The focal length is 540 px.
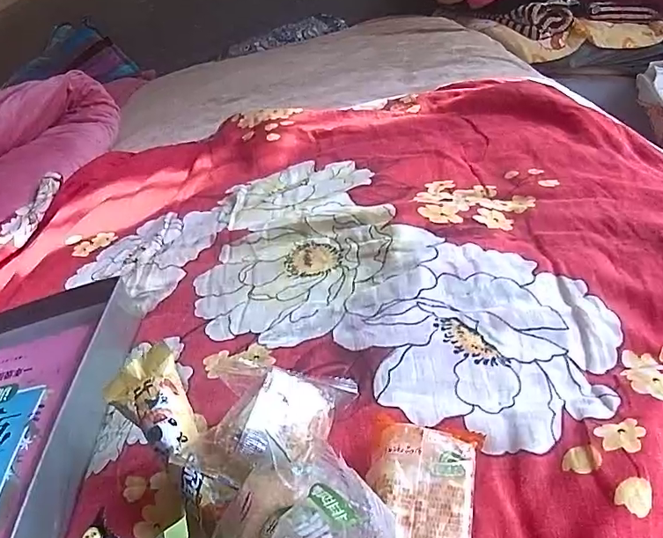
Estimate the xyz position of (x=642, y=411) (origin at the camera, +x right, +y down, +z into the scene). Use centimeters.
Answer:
(14.0, 5.3, 20.7)

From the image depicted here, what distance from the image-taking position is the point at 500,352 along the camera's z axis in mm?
252

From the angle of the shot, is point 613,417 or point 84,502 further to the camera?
point 84,502

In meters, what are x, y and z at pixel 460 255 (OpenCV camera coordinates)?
(0.075, -0.010, 0.314)

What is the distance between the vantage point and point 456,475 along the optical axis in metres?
0.185

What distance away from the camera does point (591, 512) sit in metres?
0.167

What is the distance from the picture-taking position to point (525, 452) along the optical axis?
0.207 m

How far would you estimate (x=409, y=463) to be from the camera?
0.192 meters

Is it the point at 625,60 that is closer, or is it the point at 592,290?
the point at 592,290

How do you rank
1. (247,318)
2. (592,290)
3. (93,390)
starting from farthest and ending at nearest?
(247,318)
(93,390)
(592,290)

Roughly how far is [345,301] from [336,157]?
274mm

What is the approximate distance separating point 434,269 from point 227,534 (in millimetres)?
186

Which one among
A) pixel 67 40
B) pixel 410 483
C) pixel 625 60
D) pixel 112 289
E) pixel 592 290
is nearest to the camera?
pixel 410 483

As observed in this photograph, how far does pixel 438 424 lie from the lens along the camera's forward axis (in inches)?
8.90

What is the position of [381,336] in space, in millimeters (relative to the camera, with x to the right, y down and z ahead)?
(25, 34, 268)

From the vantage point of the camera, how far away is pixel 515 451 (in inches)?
8.22

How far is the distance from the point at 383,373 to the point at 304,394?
0.047 meters

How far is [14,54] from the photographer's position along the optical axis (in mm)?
1888

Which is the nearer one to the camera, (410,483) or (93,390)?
(410,483)

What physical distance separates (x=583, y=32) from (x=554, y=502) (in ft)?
5.131

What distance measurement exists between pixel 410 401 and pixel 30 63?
2216 mm

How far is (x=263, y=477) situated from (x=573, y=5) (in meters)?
1.651

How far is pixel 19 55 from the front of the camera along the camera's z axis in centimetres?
189.3
